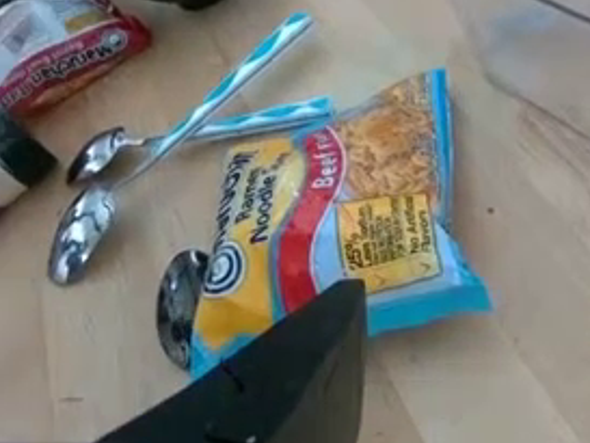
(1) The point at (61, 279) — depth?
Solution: 39.0 cm
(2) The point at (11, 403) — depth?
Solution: 35.6 cm
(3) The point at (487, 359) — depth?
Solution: 25.7 cm
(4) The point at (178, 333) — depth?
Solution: 31.7 cm
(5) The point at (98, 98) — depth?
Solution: 49.5 cm
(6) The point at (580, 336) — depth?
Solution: 24.5 cm
